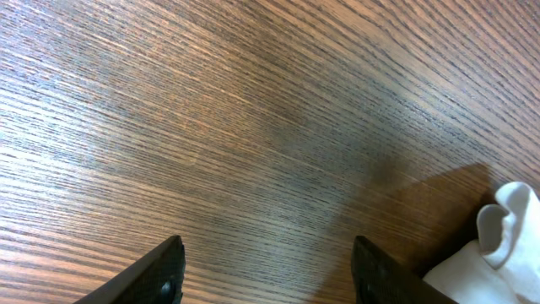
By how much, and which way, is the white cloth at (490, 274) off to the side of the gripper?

5.0 inches right.

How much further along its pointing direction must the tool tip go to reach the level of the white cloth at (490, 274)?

1.6 inches.

